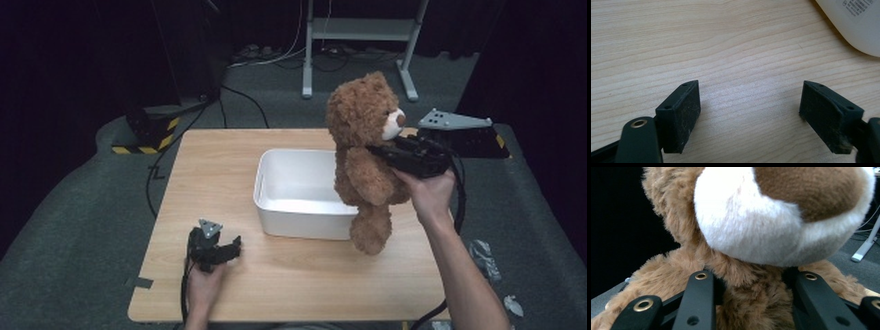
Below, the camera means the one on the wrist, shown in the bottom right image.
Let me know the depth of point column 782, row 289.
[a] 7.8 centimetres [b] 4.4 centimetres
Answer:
[a] 7.8 centimetres
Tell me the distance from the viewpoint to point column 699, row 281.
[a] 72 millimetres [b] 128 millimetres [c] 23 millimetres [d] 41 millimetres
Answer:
[a] 72 millimetres
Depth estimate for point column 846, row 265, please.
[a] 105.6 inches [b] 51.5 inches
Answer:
[b] 51.5 inches
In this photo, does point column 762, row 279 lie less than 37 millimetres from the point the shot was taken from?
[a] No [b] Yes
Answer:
[a] No
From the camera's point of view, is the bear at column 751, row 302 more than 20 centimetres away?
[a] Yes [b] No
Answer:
[b] No
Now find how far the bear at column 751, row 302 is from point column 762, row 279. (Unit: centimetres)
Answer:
1.3 centimetres
